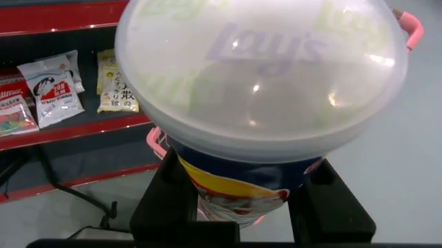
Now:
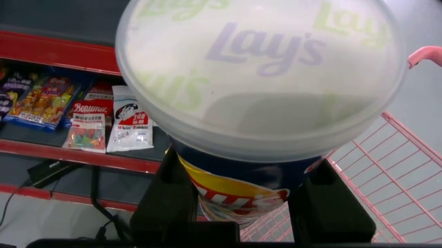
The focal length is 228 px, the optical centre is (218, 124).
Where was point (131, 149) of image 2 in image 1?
[64, 119]
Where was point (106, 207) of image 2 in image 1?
[72, 187]
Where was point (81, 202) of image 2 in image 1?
[44, 191]
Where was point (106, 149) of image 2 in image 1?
[39, 126]
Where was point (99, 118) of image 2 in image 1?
[17, 100]
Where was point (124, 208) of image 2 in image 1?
[91, 180]
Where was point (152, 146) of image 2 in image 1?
[83, 110]
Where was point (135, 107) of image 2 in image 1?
[51, 80]
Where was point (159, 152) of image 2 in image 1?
[91, 113]
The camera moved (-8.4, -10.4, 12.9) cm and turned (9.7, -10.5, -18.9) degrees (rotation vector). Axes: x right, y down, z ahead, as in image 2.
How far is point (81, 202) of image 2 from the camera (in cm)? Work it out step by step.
Same point in image 1: (44, 191)
Lens distortion: small
Without the rotation = (44, 191) rotated by (-9.7, 10.5, 18.9) degrees = (80, 173)
Shift in y = 173 − 202 = -29 px
Pixels from centre = 173 − 124 = 49 px
Depth = (focal length × move down − pixels from centre × move ahead) ÷ shift = (228 × (-10.4) − 49 × 12.9) ÷ (-29) = (-2371.2 − 632.1) ÷ (-29) = -3003.3 ÷ (-29) = 103.6 cm
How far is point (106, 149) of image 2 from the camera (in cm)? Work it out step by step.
Same point in image 1: (39, 126)
Lens distortion: small
Without the rotation = (39, 126) rotated by (-9.7, 10.5, 18.9) degrees = (100, 116)
Shift in y = 116 − 149 = -33 px
Pixels from centre = 116 − 124 = -8 px
Depth = (focal length × move down − pixels from centre × move ahead) ÷ shift = (228 × (-10.4) − (-8) × 12.9) ÷ (-33) = (-2371.2 − (-103.2)) ÷ (-33) = -2268 ÷ (-33) = 68.7 cm
